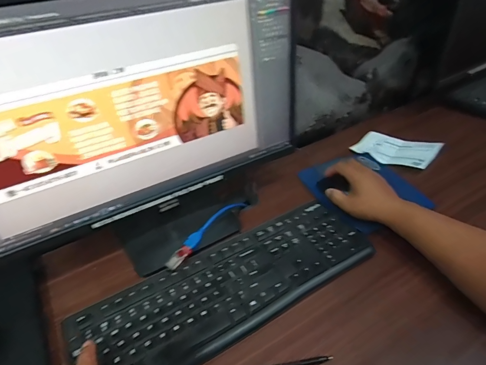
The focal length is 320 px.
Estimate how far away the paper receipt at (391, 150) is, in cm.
70.0
